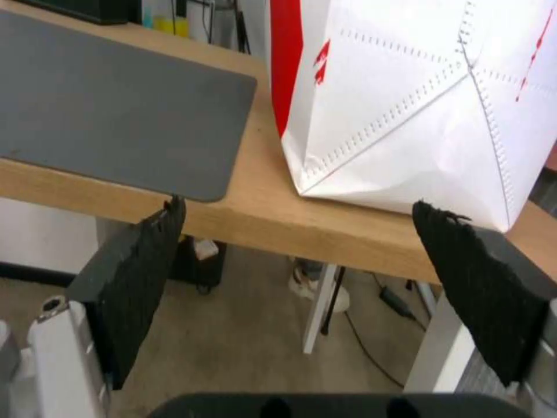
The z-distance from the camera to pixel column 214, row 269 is 121.2 centimeters.
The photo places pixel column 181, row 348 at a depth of 96.9 centimeters.
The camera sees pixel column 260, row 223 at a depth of 19.8 centimeters.
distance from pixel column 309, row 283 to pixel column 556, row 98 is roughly 110.3 centimeters
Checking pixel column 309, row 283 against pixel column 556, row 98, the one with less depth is pixel column 556, row 98.
